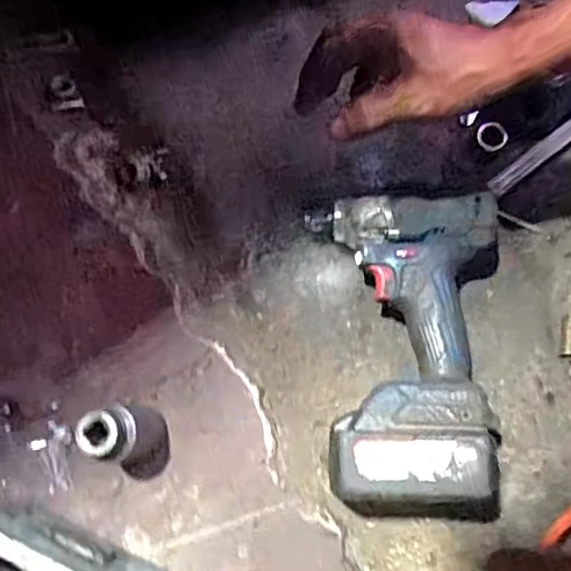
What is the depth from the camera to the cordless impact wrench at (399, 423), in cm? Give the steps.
Edge pixels: (402, 196), (404, 518)
Actual size parallel to the image plane ≈ 24.3 cm
Size in the image = √((404 − 402)² + (518 − 196)²) = 322 px
Focal length ≈ 650 px
Distance from the camera = focal length × actual size / size in the image = 650 × 24.3 / 322 = 49.1 cm
